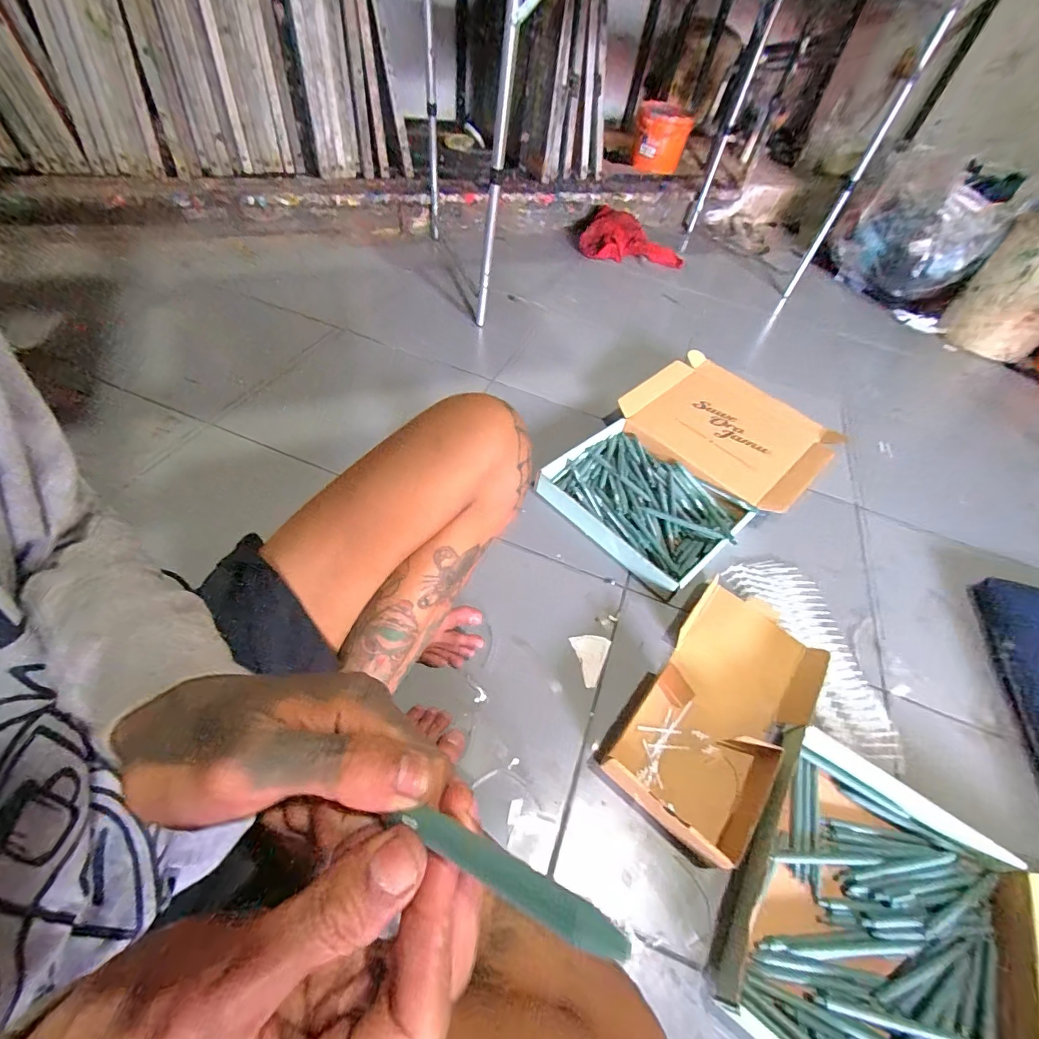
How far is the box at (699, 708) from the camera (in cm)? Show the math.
Edges: (777, 621), (654, 824)
Physical span ~ 32.2 cm
Apparent span = sqrt((777 - 654)**2 + (824 - 621)**2) = 237 px
Focal length ~ 450 px
Depth = focal length * physical span / apparent span = 450 * 32.2 / 237 = 61.1 cm
